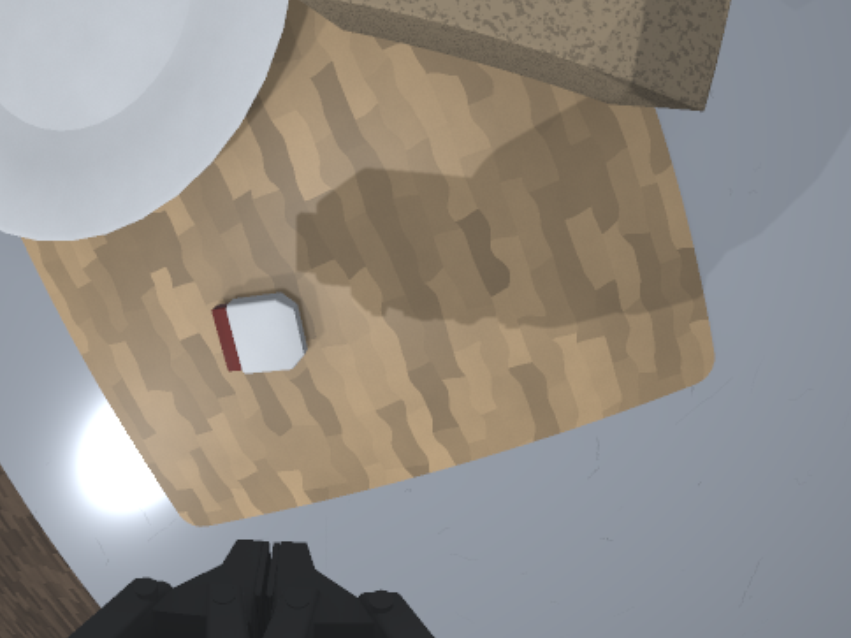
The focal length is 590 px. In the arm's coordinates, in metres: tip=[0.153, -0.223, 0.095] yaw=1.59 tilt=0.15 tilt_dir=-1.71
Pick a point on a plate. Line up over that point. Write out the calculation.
Plate: pixel (85, 20)
Spot straight below the gripper: (357, 341)
Error right in the picture ~ -0.114 m
Error up in the picture ~ 0.135 m
Picture right, in the arm's axes = (cos(yaw), sin(yaw)) = (cos(1.59), sin(1.59)) = (-0.019, 1.000)
Picture up, in the arm's axes = (-sin(yaw), cos(yaw)) = (-1.000, -0.019)
Move = error right * picture right + error up * picture up = -0.114 * (-0.019, 1.000) + 0.135 * (-1.000, -0.019) = (-0.133, -0.117) m
Goal = tip + move = (0.153, -0.223) + (-0.133, -0.117) = (0.020, -0.340) m
Length of the move = sqrt((-0.133)**2 + (-0.117)**2) = 0.177 m
Lined up already (within 0.02 m)? 0.177 >= 0.02, so no
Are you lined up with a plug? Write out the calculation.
Plug: pixel (261, 333)
Spot straight below the gripper: (357, 341)
Error right in the picture ~ -0.038 m
Error up in the picture ~ 0.005 m
Picture right, in the arm's axes = (cos(yaw), sin(yaw)) = (cos(1.59), sin(1.59)) = (-0.019, 1.000)
Picture up, in the arm's axes = (-sin(yaw), cos(yaw)) = (-1.000, -0.019)
Move = error right * picture right + error up * picture up = -0.038 * (-0.019, 1.000) + 0.005 * (-1.000, -0.019) = (-0.004, -0.038) m
Goal = tip + move = (0.153, -0.223) + (-0.004, -0.038) = (0.149, -0.261) m
Length of the move = sqrt((-0.004)**2 + (-0.038)**2) = 0.038 m
Lined up (within 0.02 m)? 0.038 >= 0.02, so no
